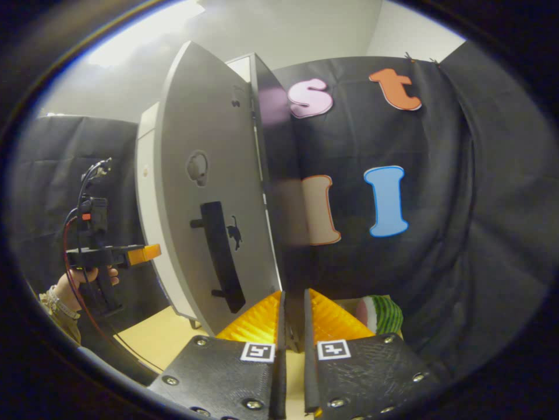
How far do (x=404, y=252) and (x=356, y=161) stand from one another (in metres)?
0.38

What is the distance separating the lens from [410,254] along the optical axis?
0.52 m

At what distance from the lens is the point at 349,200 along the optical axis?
58.1 centimetres

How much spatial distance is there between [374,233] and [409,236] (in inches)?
4.87

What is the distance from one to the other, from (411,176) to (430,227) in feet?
0.65

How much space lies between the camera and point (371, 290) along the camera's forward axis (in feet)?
1.94

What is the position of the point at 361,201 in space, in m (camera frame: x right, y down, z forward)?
(0.258, -0.035, 0.566)

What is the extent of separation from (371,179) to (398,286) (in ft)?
1.46

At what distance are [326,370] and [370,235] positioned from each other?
1.945ft

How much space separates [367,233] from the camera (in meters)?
0.57

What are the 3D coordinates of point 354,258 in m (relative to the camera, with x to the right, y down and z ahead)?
(0.256, 0.184, 0.600)

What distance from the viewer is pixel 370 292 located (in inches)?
23.32

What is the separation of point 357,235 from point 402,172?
277 mm

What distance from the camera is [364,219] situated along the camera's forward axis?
1.868 feet

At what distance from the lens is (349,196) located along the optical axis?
0.58 m

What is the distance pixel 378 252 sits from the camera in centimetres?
56.6

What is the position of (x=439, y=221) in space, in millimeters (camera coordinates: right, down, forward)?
(516, 25, 462)

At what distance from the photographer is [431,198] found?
0.47m
